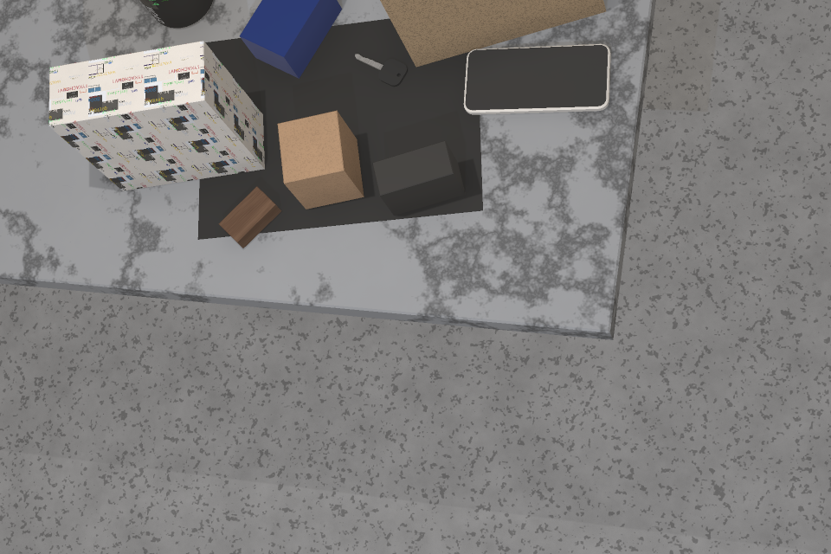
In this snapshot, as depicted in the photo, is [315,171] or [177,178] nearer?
[315,171]

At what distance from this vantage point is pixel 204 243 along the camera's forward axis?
1.591 m

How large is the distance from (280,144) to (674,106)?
0.918 metres

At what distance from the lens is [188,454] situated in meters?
2.286

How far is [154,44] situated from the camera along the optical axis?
66.09 inches

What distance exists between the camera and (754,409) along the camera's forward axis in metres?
2.114

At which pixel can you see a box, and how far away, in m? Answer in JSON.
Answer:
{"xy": [320, 160], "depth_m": 1.505}

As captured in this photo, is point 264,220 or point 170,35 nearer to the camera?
point 264,220

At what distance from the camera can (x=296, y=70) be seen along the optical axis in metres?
1.610

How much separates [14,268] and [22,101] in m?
0.192

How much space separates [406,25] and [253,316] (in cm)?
90.1

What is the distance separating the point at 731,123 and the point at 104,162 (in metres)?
1.035

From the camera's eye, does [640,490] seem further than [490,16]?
Yes

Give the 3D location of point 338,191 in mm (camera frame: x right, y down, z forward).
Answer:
(-77, -84, 1543)

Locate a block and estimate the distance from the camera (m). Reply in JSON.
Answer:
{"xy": [250, 217], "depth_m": 1.565}

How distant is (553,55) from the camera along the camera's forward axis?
155.5 centimetres

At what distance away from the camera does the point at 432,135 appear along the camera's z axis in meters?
1.568

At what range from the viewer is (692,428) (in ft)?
6.974

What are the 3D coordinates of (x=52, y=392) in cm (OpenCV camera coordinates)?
(-55.1, 17.5, 236.8)
